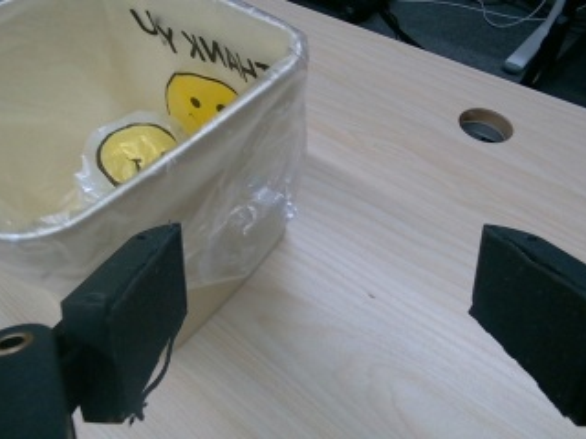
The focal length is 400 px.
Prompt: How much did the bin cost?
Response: I can't tell from a photo.

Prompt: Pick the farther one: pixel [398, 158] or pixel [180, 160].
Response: pixel [398, 158]

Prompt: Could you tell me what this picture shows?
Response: A bin lined with clear plastic, with yellow smiley-face designs inside it, sits on a light wooden surface between two dark gripper fingers.

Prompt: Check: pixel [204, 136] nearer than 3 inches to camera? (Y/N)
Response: N

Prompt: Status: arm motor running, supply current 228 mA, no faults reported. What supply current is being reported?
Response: The reported supply current is 228 mA.

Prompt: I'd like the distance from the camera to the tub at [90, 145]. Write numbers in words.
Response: nine inches

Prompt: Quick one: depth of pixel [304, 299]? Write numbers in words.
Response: ten inches

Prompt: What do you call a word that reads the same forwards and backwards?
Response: A palindrome.

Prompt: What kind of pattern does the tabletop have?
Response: It has a pale wood grain pattern.

